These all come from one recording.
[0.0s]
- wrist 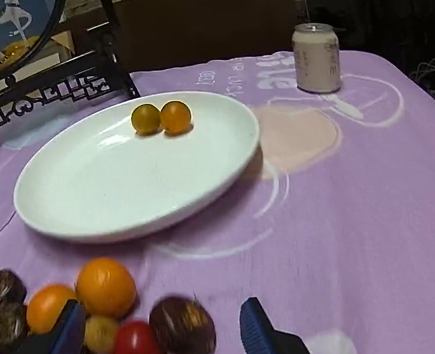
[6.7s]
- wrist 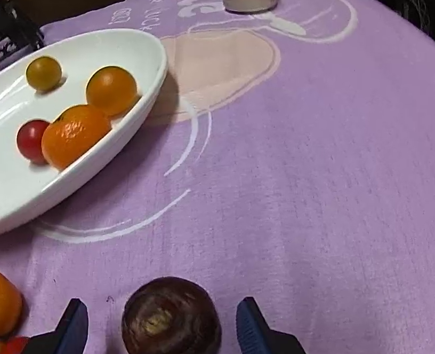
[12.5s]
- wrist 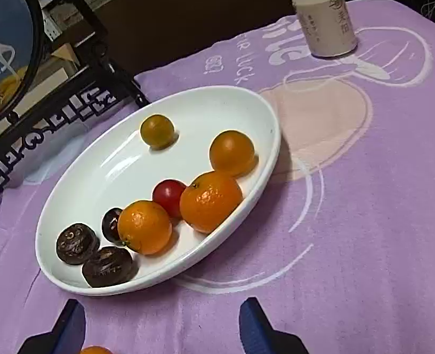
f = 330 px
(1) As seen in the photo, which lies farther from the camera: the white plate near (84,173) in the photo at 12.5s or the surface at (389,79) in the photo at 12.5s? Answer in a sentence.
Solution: The white plate near (84,173) in the photo at 12.5s lies farther out.
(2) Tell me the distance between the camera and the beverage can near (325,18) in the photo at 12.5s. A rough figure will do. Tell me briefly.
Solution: It's about 34 cm away.
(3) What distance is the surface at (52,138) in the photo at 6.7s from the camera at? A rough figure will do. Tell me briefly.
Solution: About 18 cm.
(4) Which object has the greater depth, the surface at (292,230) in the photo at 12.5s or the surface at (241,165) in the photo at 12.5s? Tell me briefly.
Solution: It's the surface at (241,165) in the photo at 12.5s.
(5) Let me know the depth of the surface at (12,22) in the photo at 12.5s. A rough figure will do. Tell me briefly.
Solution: Close to 38 cm.
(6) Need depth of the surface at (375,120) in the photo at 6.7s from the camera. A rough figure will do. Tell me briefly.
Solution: About 19 cm from the camera.
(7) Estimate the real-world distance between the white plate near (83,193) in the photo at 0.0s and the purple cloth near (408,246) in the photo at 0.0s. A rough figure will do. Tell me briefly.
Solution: 30 cm or so.
